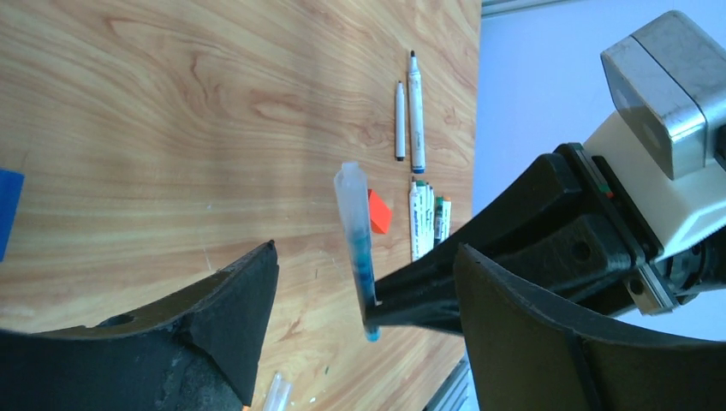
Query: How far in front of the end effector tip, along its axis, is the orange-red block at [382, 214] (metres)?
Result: around 0.141 m
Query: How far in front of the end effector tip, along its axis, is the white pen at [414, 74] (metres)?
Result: around 0.298 m
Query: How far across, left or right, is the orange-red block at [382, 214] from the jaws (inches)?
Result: right 0.5 in
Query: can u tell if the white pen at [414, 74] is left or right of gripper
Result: right
